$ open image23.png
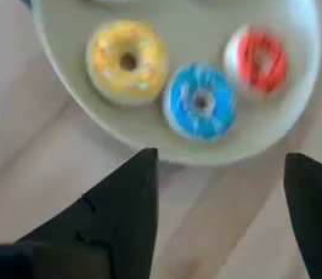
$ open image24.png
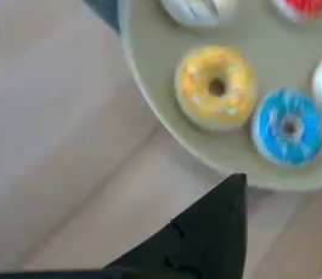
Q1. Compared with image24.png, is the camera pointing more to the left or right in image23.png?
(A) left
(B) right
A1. (B)

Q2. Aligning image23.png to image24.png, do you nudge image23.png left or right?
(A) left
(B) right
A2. (B)

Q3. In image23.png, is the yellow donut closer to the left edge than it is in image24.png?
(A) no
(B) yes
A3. (B)

